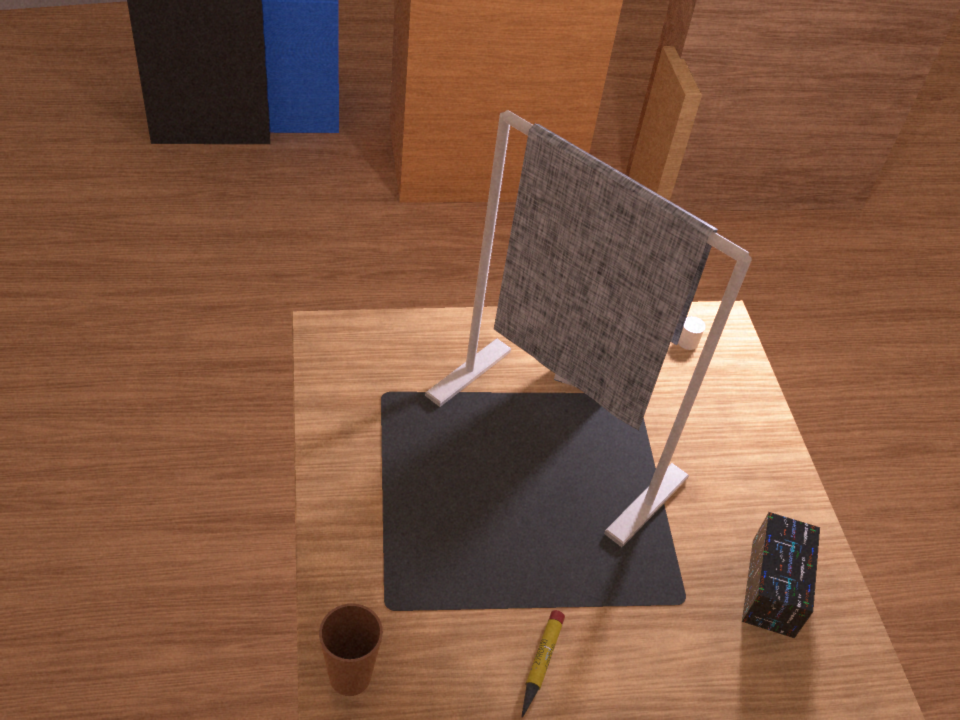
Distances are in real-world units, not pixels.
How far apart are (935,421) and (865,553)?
21.20 inches

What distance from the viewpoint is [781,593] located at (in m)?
1.24

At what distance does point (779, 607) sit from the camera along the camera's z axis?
124.0 cm

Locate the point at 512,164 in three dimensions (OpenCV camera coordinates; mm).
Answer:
(100, -602, 3099)

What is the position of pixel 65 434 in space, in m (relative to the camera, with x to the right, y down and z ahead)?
(-1.004, 0.180, 2.437)

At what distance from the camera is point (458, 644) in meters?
1.23

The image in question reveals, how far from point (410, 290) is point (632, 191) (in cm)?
183.4

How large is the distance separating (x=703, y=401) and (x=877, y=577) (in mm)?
1150

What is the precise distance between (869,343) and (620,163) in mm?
1022

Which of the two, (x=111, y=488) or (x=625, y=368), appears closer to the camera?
(x=625, y=368)

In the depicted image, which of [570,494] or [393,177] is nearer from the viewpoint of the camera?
[570,494]

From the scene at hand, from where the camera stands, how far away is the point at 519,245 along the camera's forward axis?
1.27 m

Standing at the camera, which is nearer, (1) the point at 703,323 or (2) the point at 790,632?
(2) the point at 790,632

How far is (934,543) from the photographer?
248.3 centimetres

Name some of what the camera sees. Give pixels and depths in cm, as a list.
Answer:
- marker (542, 657): 120.5 cm
- cylinder (691, 333): 157.9 cm

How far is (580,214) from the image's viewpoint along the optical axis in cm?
116.9

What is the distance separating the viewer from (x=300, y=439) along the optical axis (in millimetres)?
1408

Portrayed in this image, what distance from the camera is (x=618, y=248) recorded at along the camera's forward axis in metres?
1.16
